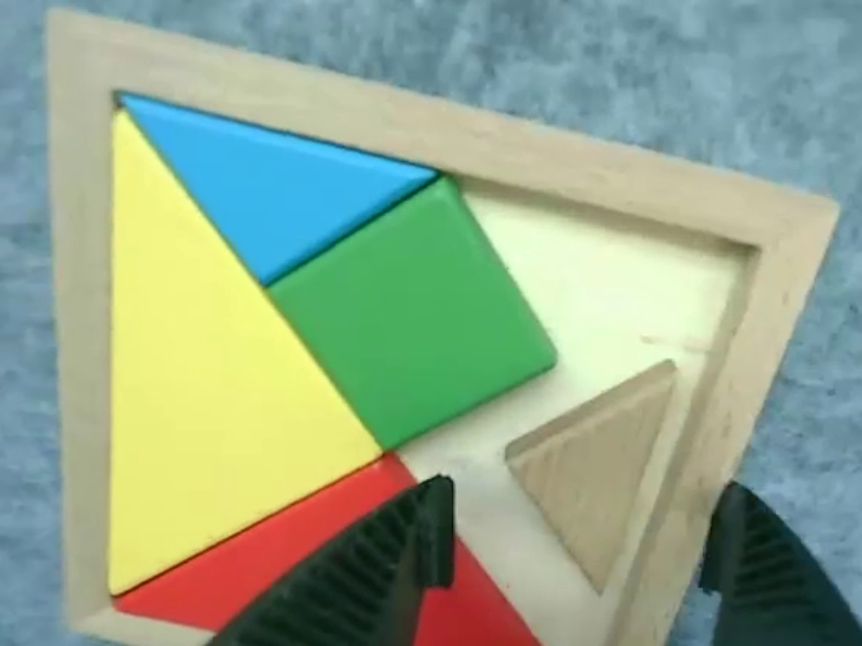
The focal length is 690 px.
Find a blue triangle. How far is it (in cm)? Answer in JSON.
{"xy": [270, 175], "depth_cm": 11.0}
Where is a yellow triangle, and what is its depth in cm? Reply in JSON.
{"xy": [208, 352], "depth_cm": 12.4}
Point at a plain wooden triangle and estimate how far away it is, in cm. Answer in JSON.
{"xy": [597, 461], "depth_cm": 12.6}
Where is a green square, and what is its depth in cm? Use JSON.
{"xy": [408, 314], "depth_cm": 11.7}
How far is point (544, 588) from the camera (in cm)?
14.4
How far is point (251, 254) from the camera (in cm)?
11.5
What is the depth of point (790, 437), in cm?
13.0
